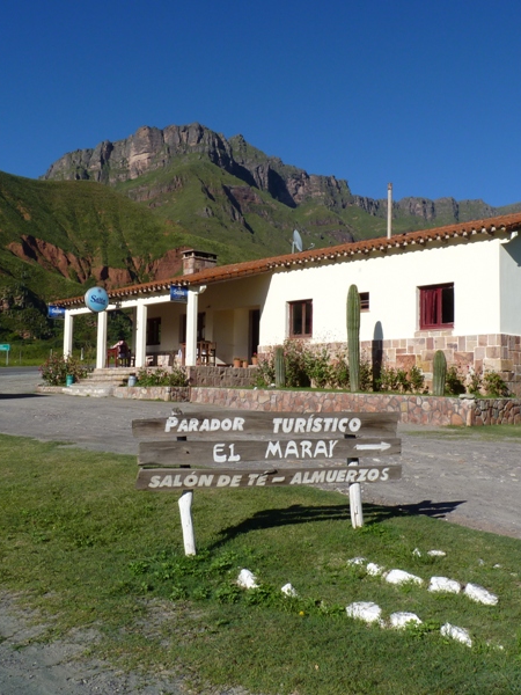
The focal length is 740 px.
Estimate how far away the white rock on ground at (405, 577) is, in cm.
466.0
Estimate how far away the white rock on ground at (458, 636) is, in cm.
383.9
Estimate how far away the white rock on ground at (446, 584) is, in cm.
449.6
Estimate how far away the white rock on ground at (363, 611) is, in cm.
414.5
